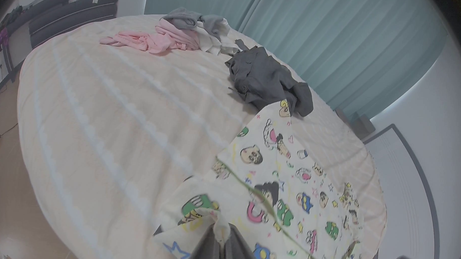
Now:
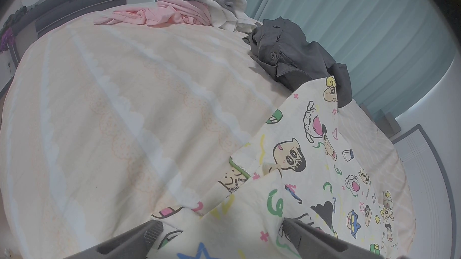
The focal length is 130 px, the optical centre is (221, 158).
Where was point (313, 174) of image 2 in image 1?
[267, 166]
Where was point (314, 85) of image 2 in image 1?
[272, 107]
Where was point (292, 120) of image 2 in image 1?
[255, 133]
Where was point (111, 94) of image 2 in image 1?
[141, 119]
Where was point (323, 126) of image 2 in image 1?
[280, 134]
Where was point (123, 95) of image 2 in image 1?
[149, 120]
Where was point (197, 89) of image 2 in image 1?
[194, 116]
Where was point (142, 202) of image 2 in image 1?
[173, 179]
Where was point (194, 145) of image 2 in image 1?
[196, 151]
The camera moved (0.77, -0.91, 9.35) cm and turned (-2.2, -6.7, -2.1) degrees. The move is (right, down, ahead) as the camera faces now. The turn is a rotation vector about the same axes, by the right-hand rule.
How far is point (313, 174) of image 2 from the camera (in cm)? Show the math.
Match in image 1: (267, 166)
Lens distortion: too large to triangulate
Estimated depth ≈ 12.0 cm
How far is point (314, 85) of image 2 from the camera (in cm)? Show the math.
Match in image 1: (272, 107)
Lens distortion: too large to triangulate
Estimated depth ≈ 14.9 cm
